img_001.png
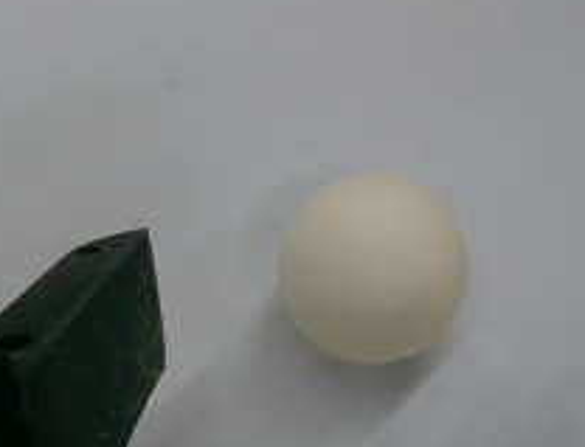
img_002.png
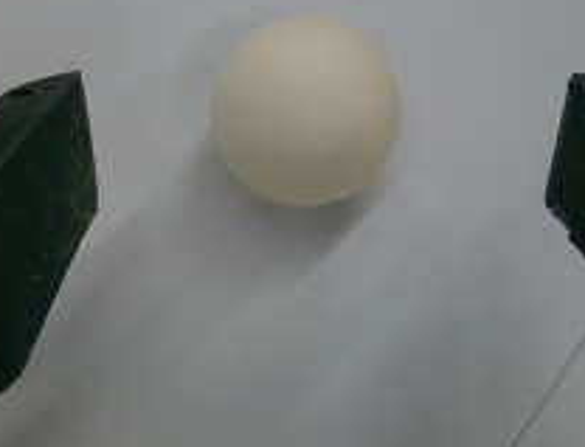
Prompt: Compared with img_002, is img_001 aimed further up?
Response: yes

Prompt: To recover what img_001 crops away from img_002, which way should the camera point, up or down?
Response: down

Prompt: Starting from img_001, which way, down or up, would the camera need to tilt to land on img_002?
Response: down

